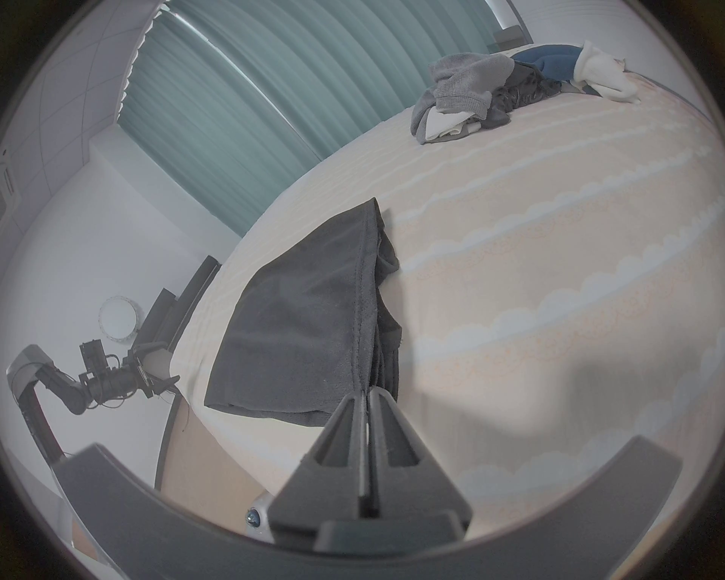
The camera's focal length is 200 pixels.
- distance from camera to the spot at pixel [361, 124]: 1.194 m.
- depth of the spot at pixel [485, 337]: 0.095 m.
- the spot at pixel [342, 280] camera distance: 0.157 m.
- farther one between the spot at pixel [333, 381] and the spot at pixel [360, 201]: The spot at pixel [360, 201].
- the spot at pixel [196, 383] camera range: 0.315 m.
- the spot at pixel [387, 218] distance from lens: 0.224 m.
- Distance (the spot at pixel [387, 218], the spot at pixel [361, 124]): 1.511 m.
